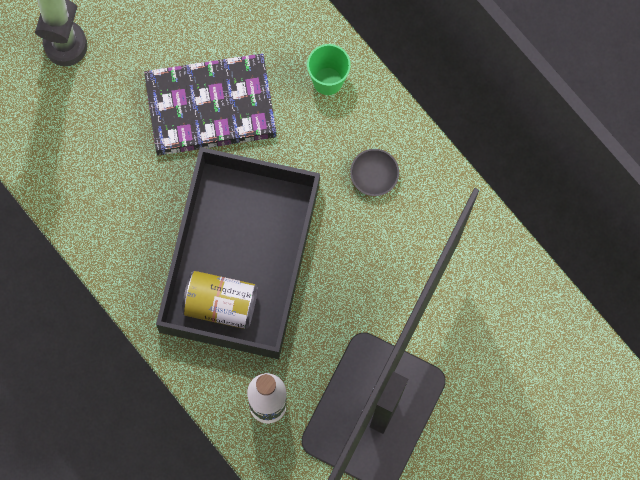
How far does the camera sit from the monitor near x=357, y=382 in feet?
9.8 ft

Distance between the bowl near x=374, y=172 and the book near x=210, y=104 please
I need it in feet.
1.0 ft

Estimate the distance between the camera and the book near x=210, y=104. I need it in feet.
10.1 ft

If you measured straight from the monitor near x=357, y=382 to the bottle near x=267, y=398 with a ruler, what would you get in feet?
0.8 ft

